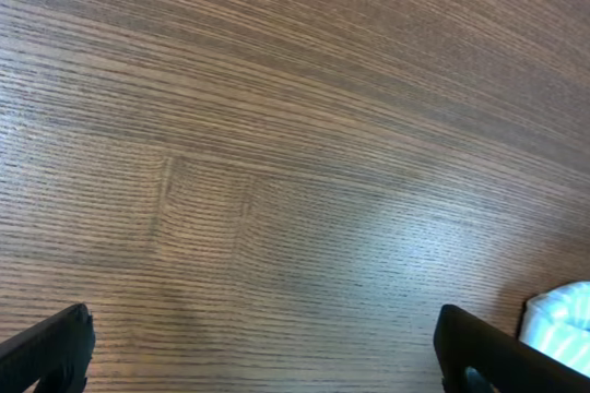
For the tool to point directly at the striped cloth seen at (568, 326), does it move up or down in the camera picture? down
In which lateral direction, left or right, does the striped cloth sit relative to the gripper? right
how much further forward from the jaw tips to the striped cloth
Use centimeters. about 9.0 cm
